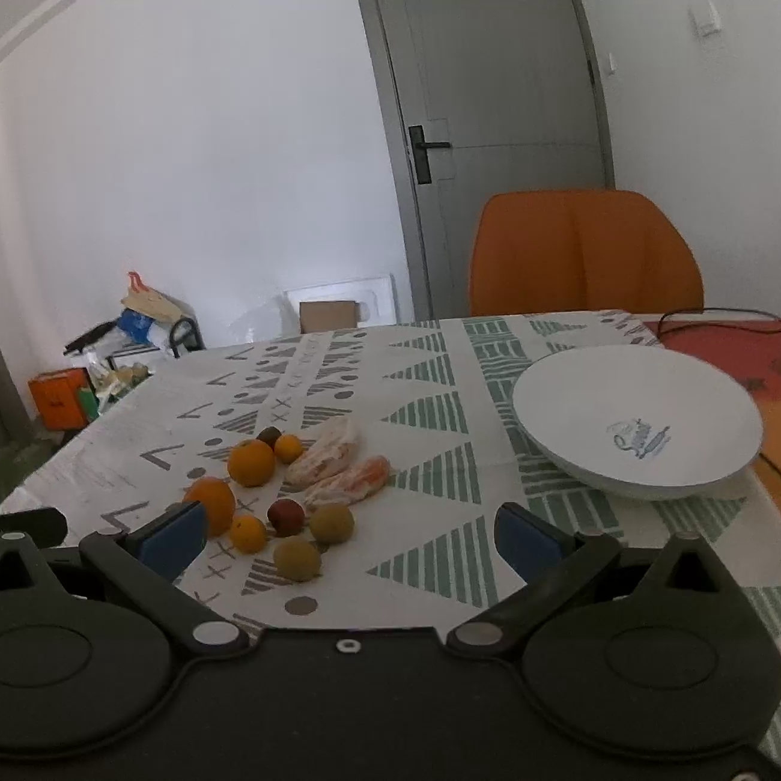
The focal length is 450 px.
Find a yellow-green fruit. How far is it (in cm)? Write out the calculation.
Location: (297, 560)
Edge pixels: (273, 560), (321, 560)
Size in the image = 321 - 273 = 48 px
Real size ~ 2.8 cm
Distance = focal length * real size / size in the image = 450 * 2.8 / 48 = 26.2 cm
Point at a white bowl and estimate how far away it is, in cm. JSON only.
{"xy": [651, 424], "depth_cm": 30.4}
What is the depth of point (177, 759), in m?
0.033
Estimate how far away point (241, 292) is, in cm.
192.6
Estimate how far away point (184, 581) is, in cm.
26.3
